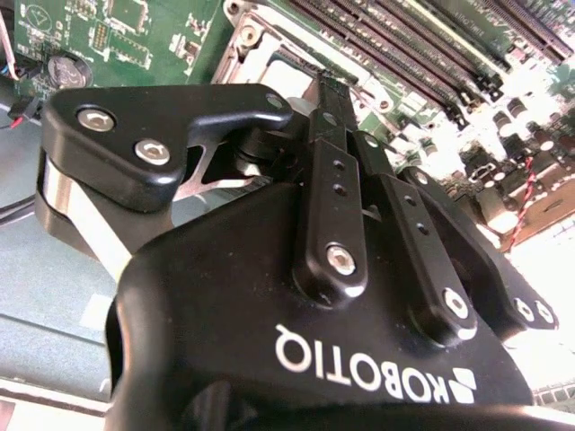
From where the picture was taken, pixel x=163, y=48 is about 18.8 cm away.
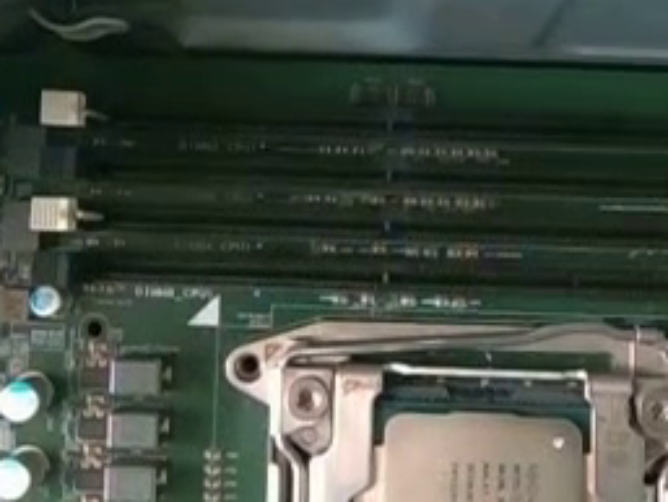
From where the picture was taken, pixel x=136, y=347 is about 21.6 cm away.
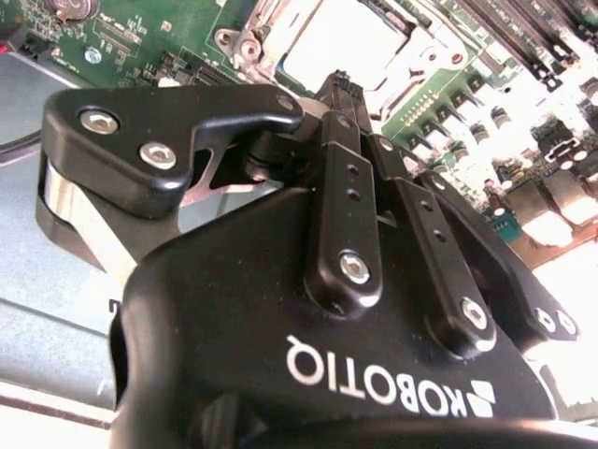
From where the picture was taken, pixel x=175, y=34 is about 17.5 cm away.
